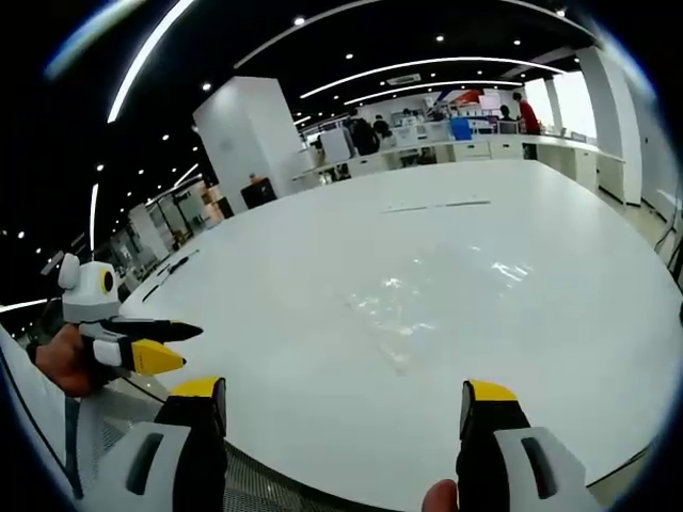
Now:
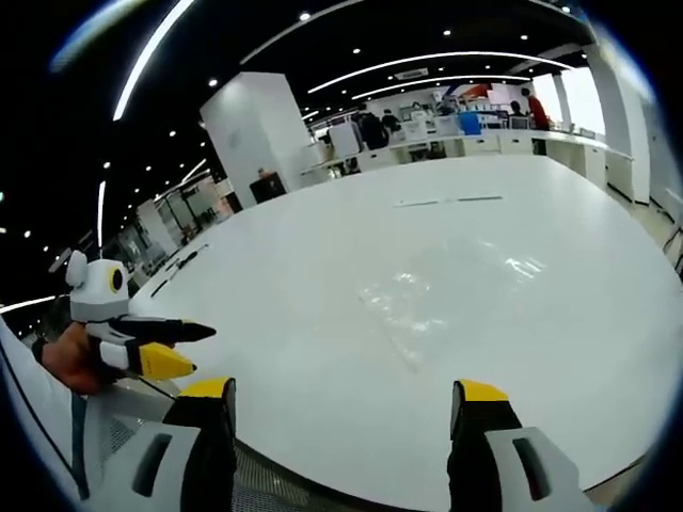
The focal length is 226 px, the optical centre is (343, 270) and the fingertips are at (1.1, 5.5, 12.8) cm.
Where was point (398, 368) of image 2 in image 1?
[386, 371]
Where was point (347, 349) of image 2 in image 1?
[335, 352]
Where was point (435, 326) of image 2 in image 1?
[422, 330]
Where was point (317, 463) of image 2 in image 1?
[307, 465]
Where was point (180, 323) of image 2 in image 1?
[169, 323]
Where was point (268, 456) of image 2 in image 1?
[257, 459]
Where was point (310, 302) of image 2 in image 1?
[298, 306]
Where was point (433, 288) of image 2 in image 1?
[421, 293]
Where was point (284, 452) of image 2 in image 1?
[274, 455]
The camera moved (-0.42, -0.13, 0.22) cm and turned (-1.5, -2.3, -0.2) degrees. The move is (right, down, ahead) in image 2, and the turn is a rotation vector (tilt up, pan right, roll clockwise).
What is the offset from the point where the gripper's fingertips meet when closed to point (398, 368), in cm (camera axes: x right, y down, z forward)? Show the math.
Same point in image 1: (386, 371)
Lens distortion: small
With the camera's turn undone = (386, 371) rotated by (1.5, 2.3, 0.2) degrees = (395, 365)
Disparity in x = 395 - 398 = -3 px, too small to triangulate
Depth ≈ 20.7 cm
Right of the camera ≈ 5.6 cm
Down from the camera ≈ 9.8 cm
From the fingertips = (right, down, depth) - fingertips = (5.6, 9.8, 20.7) - (1.1, 5.5, 12.8) = (4.5, 4.3, 7.9) cm
Between the fingers? no
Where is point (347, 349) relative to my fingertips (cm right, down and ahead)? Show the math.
Same point in image 1: (335, 352)
Lens distortion: small
With the camera's turn undone = (335, 352) rotated by (1.5, 2.3, 0.2) degrees = (344, 345)
Disparity in y = 345 - 349 = -4 px, too small to triangulate
Depth ≈ 25.0 cm
Right of the camera ≈ 0.5 cm
Down from the camera ≈ 9.1 cm
From the fingertips = (right, down, depth) - fingertips = (0.5, 9.1, 25.0) - (1.1, 5.5, 12.8) = (-0.6, 3.6, 12.2) cm
Between the fingers? no
